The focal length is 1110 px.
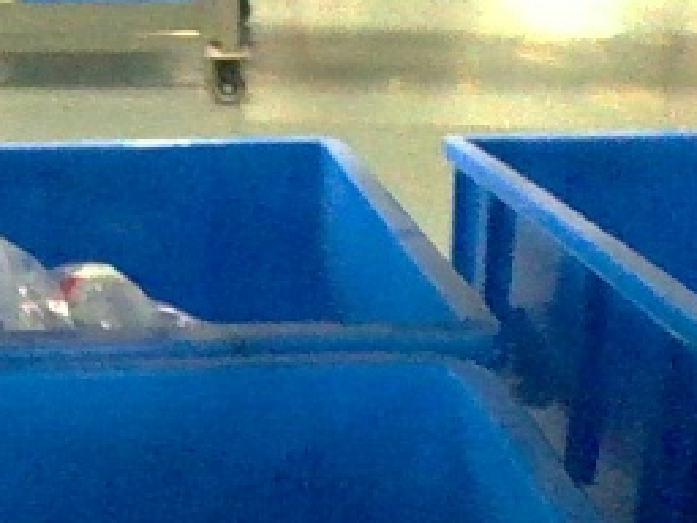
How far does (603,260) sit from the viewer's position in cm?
58.0

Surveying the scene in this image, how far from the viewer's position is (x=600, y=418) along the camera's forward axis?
62.9cm

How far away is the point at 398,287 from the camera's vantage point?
60.1 cm

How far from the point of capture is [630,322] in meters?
0.58

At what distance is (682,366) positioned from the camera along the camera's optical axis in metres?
0.52

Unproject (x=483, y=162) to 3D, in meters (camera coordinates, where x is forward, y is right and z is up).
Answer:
(0.815, 0.092, 0.067)

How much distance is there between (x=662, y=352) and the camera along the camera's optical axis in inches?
21.52

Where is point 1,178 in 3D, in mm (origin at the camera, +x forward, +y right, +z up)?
(865, -275, 66)

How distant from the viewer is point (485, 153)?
91.7cm

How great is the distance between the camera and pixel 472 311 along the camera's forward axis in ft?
1.64

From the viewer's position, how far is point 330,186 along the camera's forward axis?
2.794ft

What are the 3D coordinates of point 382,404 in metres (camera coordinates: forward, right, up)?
(0.444, 0.013, -0.058)
